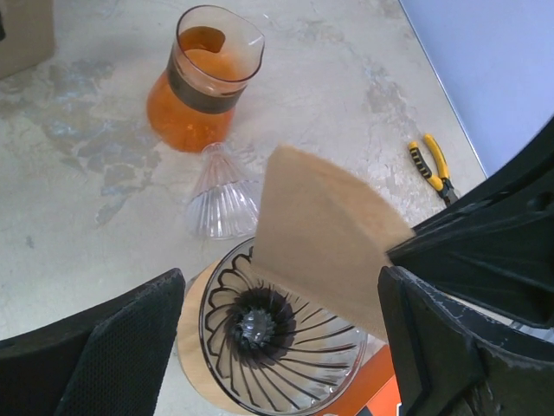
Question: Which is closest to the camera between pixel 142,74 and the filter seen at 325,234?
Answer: The filter seen at 325,234 is closer to the camera.

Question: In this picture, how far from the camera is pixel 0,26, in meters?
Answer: Pixel 0,26 sits about 0.258 m away.

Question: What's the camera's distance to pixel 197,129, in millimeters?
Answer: About 372 mm from the camera.

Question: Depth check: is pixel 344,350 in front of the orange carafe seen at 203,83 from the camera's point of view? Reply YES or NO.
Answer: YES

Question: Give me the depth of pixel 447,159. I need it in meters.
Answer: Estimated at 0.586 m.

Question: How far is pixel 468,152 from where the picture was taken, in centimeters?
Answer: The camera is 61.7 cm from pixel 468,152.

